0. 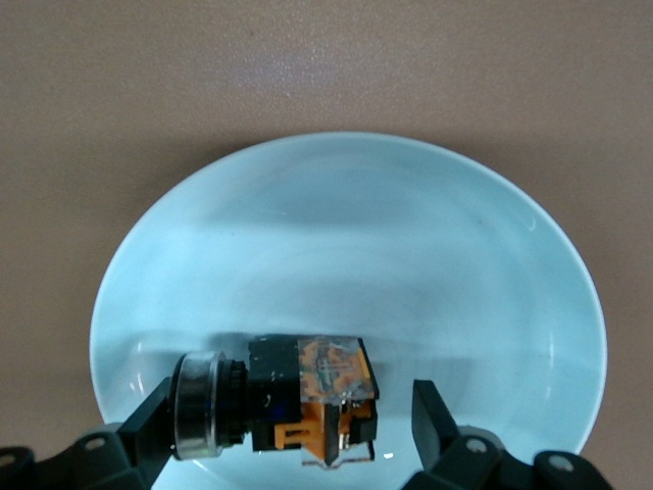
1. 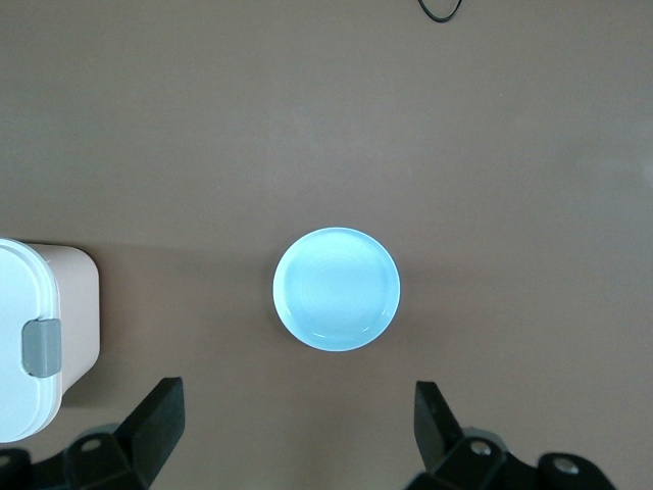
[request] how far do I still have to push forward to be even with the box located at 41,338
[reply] I'd say 27 cm.
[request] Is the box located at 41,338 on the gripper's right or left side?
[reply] I'd say left.
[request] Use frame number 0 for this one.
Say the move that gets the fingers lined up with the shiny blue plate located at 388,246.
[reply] Move 3 cm right and 6 cm up.
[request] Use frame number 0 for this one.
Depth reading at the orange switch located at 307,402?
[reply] It's 13 cm away.
